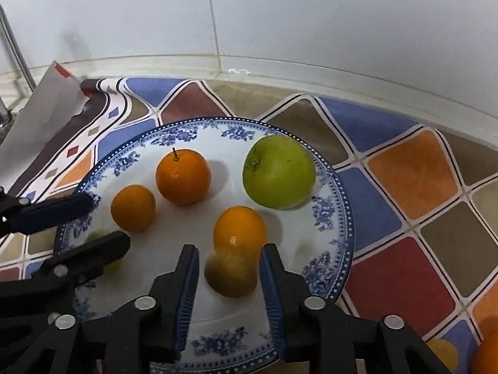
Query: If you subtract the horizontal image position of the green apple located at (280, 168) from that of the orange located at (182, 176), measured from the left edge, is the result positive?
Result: no
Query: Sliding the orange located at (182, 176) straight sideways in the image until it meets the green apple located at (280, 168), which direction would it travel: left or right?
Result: right
